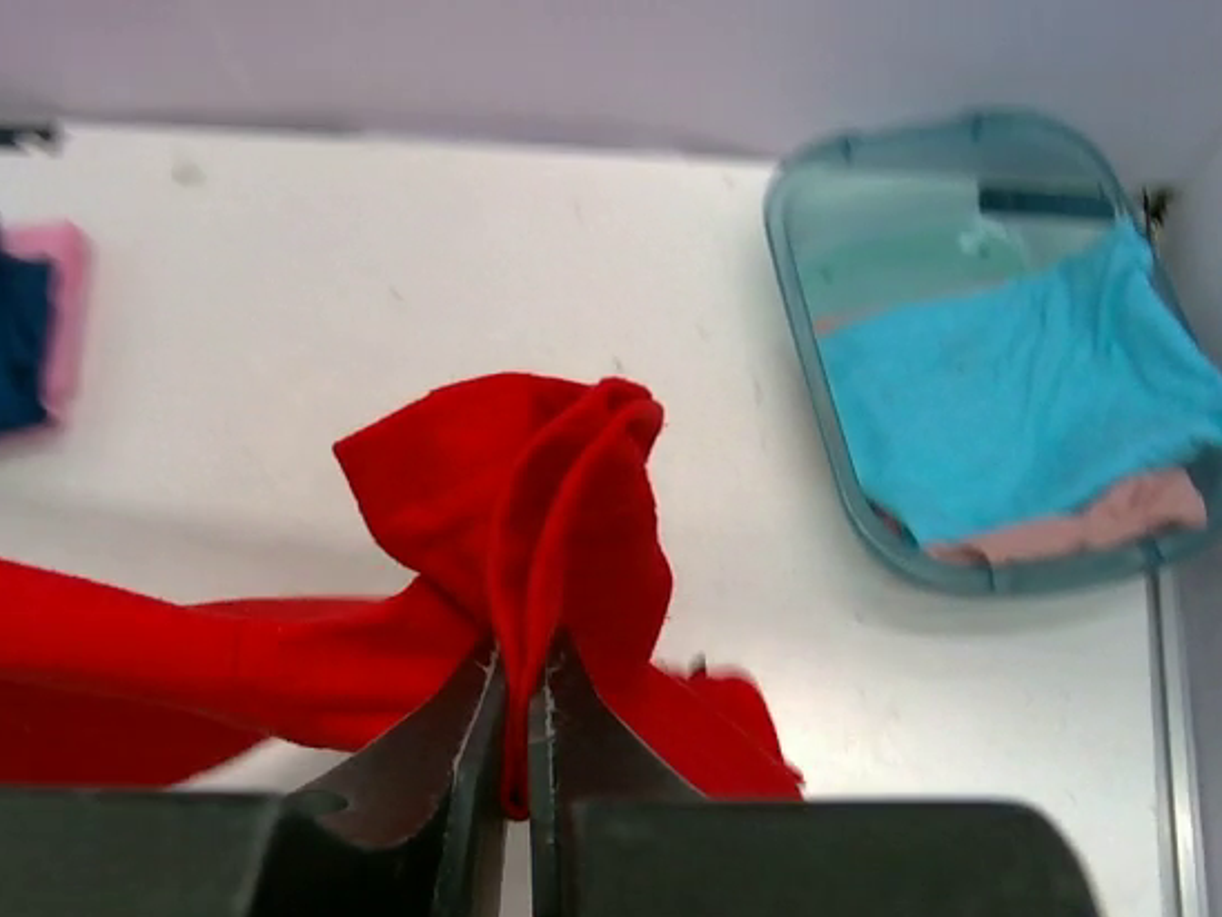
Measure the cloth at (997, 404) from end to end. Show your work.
Physical size ≈ 22.1 cm
Endpoints: (854, 459), (1187, 333)
Apparent size = √((1187 − 854)² + (459 − 333)²) = 356 px
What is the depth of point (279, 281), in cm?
76.7
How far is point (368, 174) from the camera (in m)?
0.80
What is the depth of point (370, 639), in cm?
15.2
